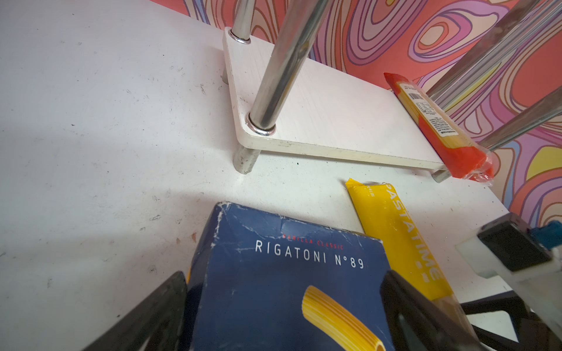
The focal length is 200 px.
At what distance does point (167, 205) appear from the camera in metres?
0.175

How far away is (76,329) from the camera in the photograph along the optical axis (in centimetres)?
11.6

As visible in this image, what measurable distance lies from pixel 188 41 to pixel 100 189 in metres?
0.280

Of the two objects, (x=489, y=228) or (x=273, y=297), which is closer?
(x=273, y=297)

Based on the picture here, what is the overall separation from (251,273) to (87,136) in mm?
193

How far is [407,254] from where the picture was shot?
0.218m

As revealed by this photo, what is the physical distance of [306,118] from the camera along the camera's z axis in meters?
0.228

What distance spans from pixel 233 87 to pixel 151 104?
0.339 feet

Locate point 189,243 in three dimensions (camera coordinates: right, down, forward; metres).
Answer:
(-0.079, 0.057, 0.166)

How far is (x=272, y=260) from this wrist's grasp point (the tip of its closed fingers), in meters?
0.026

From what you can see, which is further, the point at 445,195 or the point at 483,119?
the point at 483,119

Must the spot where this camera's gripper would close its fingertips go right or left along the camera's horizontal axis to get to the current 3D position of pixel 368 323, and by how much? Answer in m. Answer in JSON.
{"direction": "right", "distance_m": 0.055}

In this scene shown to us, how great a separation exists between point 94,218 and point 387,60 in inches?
28.48

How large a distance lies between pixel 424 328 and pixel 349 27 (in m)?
0.598

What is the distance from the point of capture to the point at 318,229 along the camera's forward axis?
14.4cm

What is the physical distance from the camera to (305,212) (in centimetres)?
23.5

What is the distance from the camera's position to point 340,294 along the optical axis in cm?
12.7

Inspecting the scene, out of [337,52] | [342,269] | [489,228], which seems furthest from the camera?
[337,52]

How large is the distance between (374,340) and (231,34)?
32.7cm

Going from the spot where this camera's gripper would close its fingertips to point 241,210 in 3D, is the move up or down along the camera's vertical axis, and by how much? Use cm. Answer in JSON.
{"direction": "up", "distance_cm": 2.8}

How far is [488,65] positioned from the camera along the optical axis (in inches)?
25.10

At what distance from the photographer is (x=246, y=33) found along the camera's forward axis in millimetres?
265

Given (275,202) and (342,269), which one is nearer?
(342,269)

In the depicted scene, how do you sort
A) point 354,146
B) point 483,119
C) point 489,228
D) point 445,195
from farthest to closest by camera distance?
point 483,119
point 445,195
point 354,146
point 489,228

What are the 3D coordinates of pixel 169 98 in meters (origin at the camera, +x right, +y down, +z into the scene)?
(-0.141, -0.086, 0.245)

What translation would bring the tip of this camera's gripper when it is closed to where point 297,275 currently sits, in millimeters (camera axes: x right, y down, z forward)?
(10, 9, 27)

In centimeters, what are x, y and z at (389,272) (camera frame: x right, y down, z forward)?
(4.9, 4.4, 9.1)
